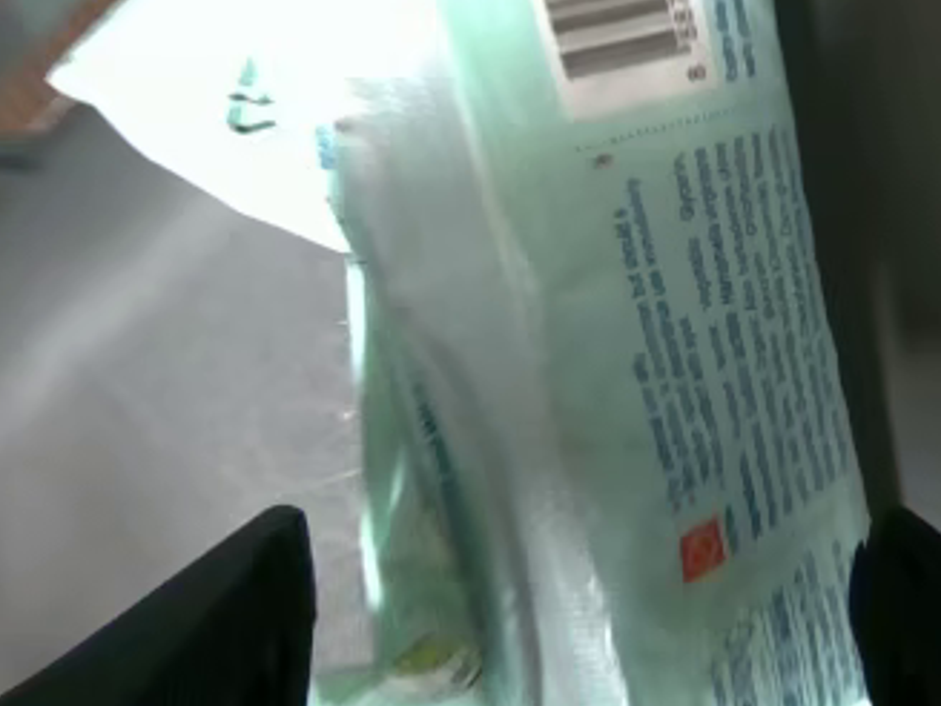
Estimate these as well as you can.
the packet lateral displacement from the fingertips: Left by 0.4 inches.
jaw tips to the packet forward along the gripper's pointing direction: 0.5 inches.
